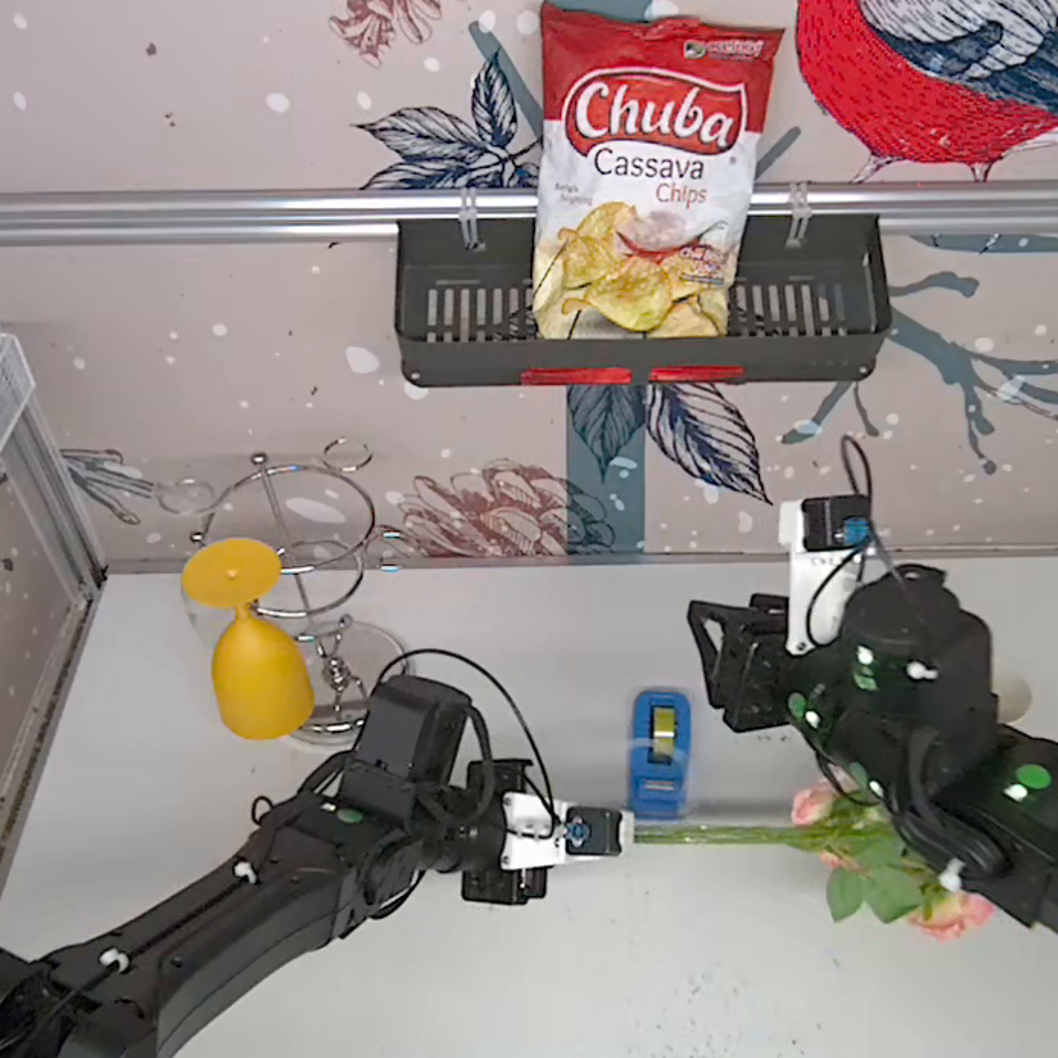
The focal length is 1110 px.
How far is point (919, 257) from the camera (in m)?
1.008
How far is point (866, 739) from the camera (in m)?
0.600
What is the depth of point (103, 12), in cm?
85.8
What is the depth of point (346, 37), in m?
0.873
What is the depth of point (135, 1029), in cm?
45.3
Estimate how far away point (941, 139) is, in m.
0.938
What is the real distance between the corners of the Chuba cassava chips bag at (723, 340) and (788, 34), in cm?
22.8
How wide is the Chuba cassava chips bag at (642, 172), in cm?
16.9
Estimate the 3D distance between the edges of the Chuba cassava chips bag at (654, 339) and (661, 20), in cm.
23.1
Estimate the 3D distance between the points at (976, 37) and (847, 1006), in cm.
78.0
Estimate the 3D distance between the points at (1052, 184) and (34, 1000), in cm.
97.9
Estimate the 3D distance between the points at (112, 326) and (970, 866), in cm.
91.2
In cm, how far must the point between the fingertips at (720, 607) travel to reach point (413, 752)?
23.0
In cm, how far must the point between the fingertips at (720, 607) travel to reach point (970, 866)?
26.9
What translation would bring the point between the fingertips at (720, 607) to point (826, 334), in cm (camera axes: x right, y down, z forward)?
11.8, -24.2, 19.5
